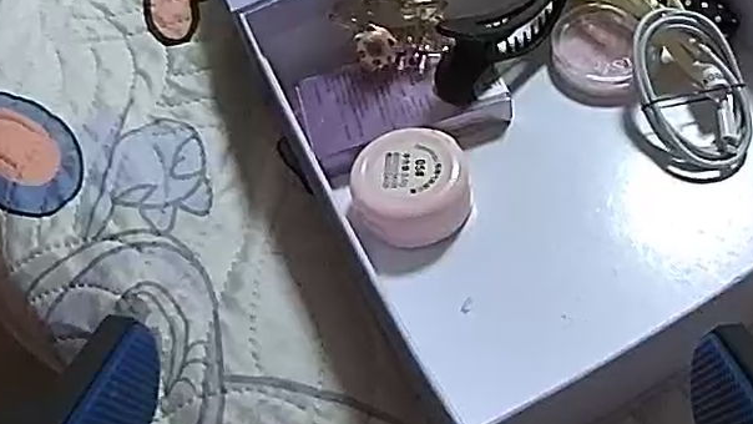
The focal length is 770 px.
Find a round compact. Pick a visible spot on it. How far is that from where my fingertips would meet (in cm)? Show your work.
Where the fingertips would meet: at (417, 318), depth ≈ 13.1 cm
Round compact: at (410, 177), depth ≈ 30.7 cm
Forward = object depth − fingertip depth = 30.7 − 13.1 = 17.6 cm
Right of the fingertips ≈ -0.3 cm
Down from the fingertips ≈ -1.1 cm
Total distance = √(forward² + right² + down²) = √(17.6² + (-0.3)² + (-1.1)²) = 17.6 cm
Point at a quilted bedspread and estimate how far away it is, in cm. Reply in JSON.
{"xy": [1, 3], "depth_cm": 41.4}
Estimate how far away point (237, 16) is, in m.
0.344
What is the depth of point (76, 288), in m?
0.294
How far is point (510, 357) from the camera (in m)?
0.272
